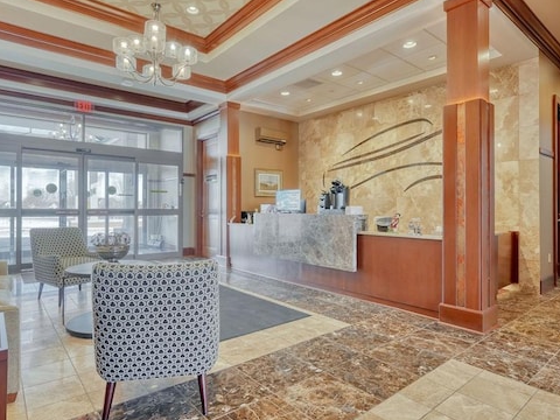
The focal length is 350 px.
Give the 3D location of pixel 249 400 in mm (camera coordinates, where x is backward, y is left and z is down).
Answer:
(-2155, 198, 1184)

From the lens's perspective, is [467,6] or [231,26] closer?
[467,6]

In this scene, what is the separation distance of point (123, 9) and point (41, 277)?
3.34 metres

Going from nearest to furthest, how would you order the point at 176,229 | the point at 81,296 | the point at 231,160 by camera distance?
the point at 81,296 < the point at 231,160 < the point at 176,229

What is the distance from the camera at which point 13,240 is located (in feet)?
19.5

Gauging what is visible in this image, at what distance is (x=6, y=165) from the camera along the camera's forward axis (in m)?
5.93

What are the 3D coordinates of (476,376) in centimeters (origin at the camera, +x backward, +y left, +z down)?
(-253, -137, 116)

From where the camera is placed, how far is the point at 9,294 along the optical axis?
9.17 ft

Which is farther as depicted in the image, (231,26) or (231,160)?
(231,160)

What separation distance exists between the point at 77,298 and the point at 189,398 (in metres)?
2.98

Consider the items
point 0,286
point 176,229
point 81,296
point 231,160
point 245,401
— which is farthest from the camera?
point 176,229

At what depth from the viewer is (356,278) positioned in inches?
181

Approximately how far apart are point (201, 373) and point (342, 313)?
227 cm

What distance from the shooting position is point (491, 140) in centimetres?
346

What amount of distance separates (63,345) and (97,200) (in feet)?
15.2

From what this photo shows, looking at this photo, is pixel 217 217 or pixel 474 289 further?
pixel 217 217

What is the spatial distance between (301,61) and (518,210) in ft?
12.1

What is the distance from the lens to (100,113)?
693 cm

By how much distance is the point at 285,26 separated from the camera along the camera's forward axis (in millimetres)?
4270

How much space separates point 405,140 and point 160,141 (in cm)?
530

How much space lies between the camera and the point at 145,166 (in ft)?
24.9

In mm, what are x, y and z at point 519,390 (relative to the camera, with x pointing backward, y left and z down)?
(-2353, -1540, 1163)

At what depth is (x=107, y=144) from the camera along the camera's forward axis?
7029 mm
